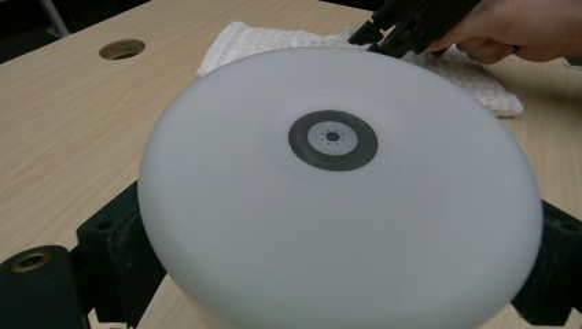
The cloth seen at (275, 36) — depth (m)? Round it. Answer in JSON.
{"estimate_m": 0.35}
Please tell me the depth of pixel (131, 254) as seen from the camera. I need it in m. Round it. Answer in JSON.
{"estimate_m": 0.07}
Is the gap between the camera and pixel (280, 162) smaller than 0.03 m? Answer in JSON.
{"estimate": false}
